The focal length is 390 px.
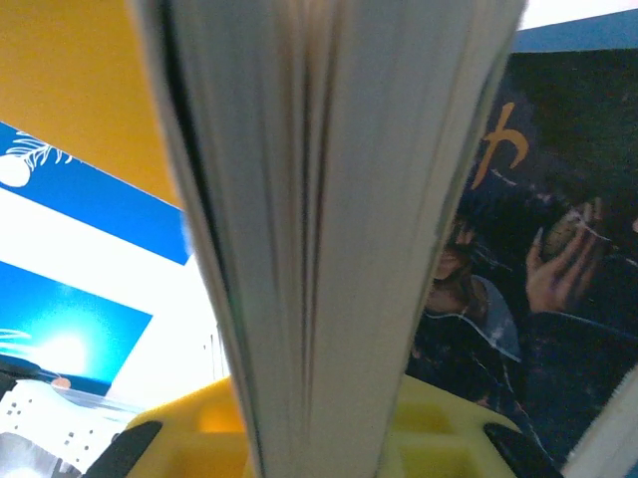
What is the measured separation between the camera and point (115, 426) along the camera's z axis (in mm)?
506

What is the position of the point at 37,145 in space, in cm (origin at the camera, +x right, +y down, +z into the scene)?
(-42.9, -14.3, 59.5)

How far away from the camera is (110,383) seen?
0.813 m

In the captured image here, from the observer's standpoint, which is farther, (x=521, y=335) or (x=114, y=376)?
(x=114, y=376)

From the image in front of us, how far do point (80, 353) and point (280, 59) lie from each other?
0.885 metres

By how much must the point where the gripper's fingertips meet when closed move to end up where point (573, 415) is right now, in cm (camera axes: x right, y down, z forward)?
(6.1, 1.0, 0.1)

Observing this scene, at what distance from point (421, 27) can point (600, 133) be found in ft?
0.321

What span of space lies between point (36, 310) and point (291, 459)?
0.820 metres

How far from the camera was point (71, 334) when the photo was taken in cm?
74.1

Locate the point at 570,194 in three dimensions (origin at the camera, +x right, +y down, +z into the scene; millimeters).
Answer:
(76, -13, 116)

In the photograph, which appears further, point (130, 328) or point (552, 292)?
point (130, 328)

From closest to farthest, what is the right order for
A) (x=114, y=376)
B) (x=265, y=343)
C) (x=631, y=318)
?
(x=265, y=343) < (x=631, y=318) < (x=114, y=376)

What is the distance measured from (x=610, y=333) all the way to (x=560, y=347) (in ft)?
0.040

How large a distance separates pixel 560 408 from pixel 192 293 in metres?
0.741

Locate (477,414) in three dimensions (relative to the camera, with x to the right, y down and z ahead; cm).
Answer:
(2.7, 2.9, 6.5)

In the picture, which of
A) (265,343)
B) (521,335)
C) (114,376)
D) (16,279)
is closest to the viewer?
(265,343)

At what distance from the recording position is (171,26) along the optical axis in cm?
4.6

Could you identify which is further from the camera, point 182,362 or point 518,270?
point 182,362

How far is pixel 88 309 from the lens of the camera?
0.728 m

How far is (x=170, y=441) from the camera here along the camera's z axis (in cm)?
5.8

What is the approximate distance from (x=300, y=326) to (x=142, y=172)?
21.0cm

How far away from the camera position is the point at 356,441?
0.065 metres

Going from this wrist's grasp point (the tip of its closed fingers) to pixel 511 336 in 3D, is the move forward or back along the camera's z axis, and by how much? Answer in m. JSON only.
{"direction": "forward", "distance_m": 0.023}

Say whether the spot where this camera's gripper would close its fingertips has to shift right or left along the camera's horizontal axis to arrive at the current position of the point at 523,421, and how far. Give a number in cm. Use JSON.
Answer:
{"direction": "right", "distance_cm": 5.5}

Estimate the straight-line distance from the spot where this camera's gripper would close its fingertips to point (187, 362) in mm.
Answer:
830

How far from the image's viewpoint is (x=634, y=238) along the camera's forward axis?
98 millimetres

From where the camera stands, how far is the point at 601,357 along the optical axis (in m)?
0.094
